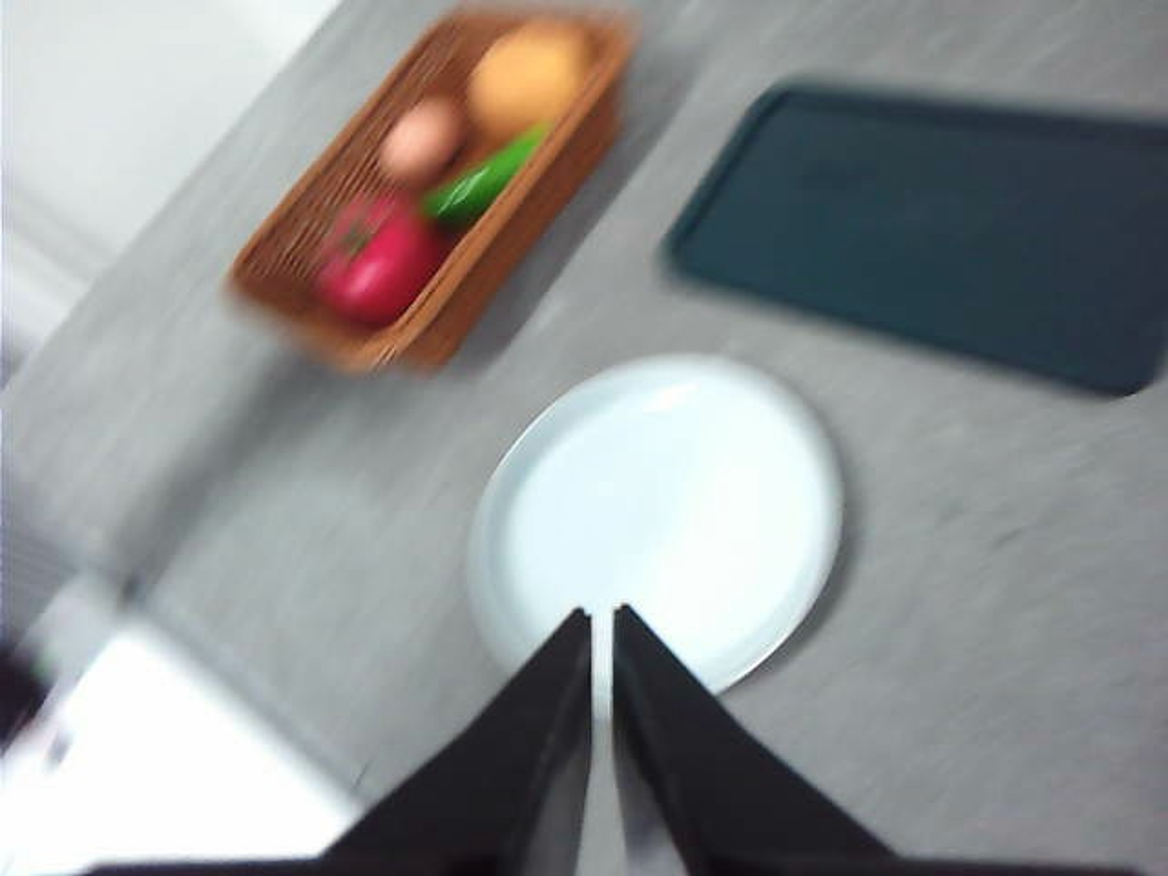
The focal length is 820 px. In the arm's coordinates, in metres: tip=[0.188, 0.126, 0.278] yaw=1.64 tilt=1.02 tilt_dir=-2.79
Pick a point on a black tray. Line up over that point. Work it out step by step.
Black tray: at (991, 232)
Going straight down, the gripper lands at: (868, 855)
Error right in the image ≈ 0.112 m
Error up in the image ≈ 0.280 m
Image right, in the arm's axes = (cos(yaw), sin(yaw)) = (cos(1.64), sin(1.64)) = (-0.069, 0.998)
Image up, in the arm's axes = (-sin(yaw), cos(yaw)) = (-0.998, -0.069)
Move = error right × image right + error up × image up = 0.112 × (-0.069, 0.998) + 0.280 × (-0.998, -0.069) = (-0.287, 0.092) m
New position = tip + move = (0.188, 0.126) + (-0.287, 0.092) = (-0.099, 0.218) m
Length of the move = √((-0.287)² + 0.092²) = 0.301 m
Lined up to begin with (within 0.02 m)? 0.301 ≥ 0.02, so no
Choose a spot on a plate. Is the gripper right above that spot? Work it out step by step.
Plate: at (670, 491)
Going straight down, the gripper lands at: (868, 855)
Error right in the image ≈ -0.067 m
Error up in the image ≈ 0.169 m
Image right, in the arm's axes = (cos(yaw), sin(yaw)) = (cos(1.64), sin(1.64)) = (-0.069, 0.998)
Image up, in the arm's axes = (-sin(yaw), cos(yaw)) = (-0.998, -0.069)
Move = error right × image right + error up × image up = -0.067 × (-0.069, 0.998) + 0.169 × (-0.998, -0.069) = (-0.164, -0.079) m
New position = tip + move = (0.188, 0.126) + (-0.164, -0.079) = (0.024, 0.047) m
Length of the move = √((-0.164)² + (-0.079)²) = 0.182 m
Lined up (within 0.02 m)? 0.182 ≥ 0.02, so no
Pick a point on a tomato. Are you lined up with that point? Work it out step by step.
Tomato: at (384, 254)
Going straight down, the gripper lands at: (868, 855)
Error right in the image ≈ -0.215 m
Error up in the image ≈ 0.323 m
Image right, in the arm's axes = (cos(yaw), sin(yaw)) = (cos(1.64), sin(1.64)) = (-0.069, 0.998)
Image up, in the arm's axes = (-sin(yaw), cos(yaw)) = (-0.998, -0.069)
Move = error right × image right + error up × image up = -0.215 × (-0.069, 0.998) + 0.323 × (-0.998, -0.069) = (-0.308, -0.237) m
New position = tip + move = (0.188, 0.126) + (-0.308, -0.237) = (-0.120, -0.111) m
Length of the move = √((-0.308)² + (-0.237)²) = 0.389 m
Lined up (within 0.02 m)? 0.389 ≥ 0.02, so no
